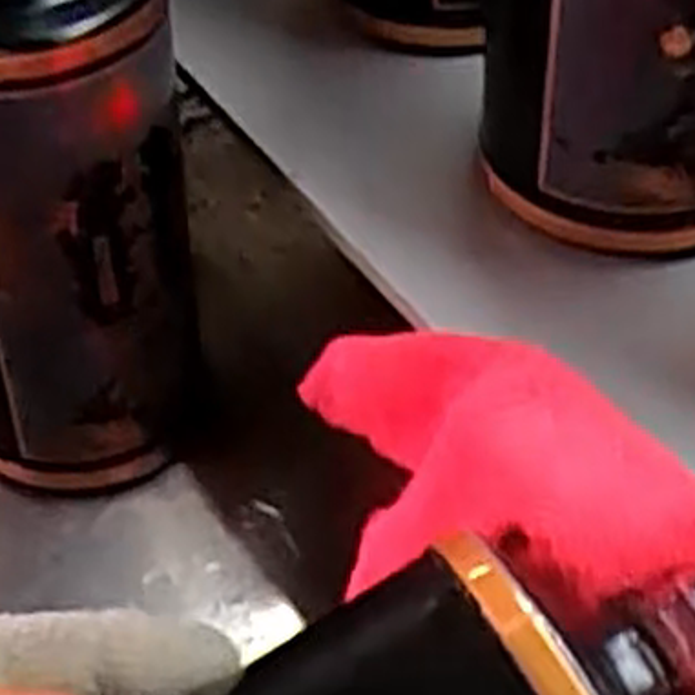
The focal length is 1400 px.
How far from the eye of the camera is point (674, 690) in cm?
25.8

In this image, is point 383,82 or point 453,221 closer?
point 453,221

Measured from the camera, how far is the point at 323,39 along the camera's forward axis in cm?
43.7

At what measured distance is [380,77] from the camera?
423 millimetres

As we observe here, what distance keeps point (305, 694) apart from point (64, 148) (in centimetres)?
17.9

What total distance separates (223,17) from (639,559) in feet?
0.83

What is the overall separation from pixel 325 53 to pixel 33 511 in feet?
0.57

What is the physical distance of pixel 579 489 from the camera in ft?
0.91

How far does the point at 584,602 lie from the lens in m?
0.27

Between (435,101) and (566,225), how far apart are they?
73 millimetres

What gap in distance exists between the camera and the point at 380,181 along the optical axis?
0.39 m

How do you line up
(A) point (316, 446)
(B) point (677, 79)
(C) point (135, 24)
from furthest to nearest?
(A) point (316, 446), (C) point (135, 24), (B) point (677, 79)

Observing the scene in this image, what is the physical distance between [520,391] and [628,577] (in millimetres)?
45

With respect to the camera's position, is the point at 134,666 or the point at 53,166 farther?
the point at 53,166

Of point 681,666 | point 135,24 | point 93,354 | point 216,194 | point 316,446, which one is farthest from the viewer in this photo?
point 216,194

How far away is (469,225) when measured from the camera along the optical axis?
0.38 m

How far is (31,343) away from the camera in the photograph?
41.0 centimetres

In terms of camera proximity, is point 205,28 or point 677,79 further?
point 205,28

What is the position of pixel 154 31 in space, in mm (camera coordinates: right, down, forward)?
(-53, -86, 382)

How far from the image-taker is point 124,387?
0.44 m

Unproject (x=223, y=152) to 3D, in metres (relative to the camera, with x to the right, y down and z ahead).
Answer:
(-0.050, -0.079, 0.570)

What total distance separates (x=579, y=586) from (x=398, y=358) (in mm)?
97

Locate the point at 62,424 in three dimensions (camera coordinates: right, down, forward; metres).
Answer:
(-0.088, 0.024, 0.433)
